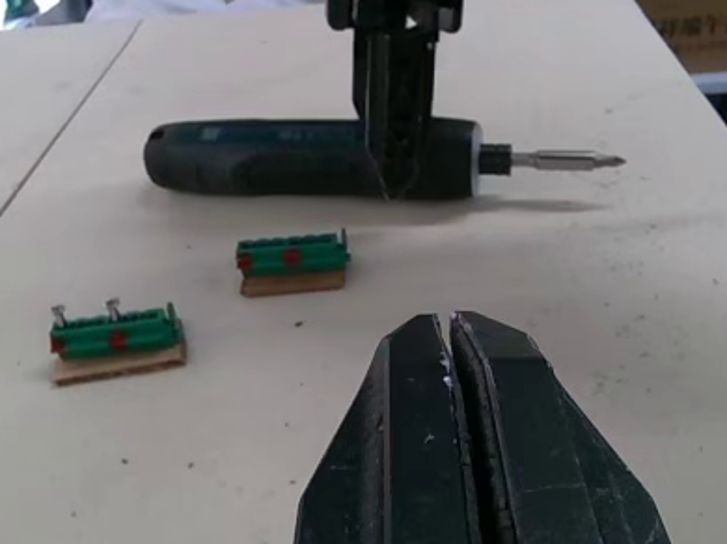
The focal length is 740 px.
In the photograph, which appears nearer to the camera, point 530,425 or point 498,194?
point 530,425

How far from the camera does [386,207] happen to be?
34.9cm

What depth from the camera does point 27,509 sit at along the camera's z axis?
23.2cm

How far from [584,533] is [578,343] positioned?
0.707ft

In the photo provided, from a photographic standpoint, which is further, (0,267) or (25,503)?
(0,267)

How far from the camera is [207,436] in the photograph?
24.8 centimetres

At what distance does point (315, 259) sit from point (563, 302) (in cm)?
10.1

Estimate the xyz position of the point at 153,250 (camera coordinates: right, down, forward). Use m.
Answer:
(-0.097, -0.010, 0.341)

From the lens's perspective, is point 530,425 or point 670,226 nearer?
point 530,425

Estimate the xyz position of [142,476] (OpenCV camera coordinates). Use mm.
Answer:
(-72, 66, 238)

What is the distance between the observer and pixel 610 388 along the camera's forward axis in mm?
249

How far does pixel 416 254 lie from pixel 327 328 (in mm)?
57

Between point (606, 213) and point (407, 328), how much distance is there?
0.264 m

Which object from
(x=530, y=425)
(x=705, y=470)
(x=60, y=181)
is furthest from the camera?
(x=60, y=181)

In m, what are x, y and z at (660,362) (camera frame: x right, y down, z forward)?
(0.105, 0.032, 0.256)

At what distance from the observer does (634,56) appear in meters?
0.459

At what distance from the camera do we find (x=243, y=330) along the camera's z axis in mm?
291

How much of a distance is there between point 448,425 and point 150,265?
0.281m

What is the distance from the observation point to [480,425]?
0.072 meters

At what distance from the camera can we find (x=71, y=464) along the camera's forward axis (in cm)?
24.5

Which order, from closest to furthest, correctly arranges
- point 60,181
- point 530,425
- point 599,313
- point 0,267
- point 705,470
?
point 530,425
point 705,470
point 599,313
point 0,267
point 60,181

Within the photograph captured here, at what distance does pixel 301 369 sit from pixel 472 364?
0.194 m

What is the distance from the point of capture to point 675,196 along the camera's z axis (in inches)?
13.16
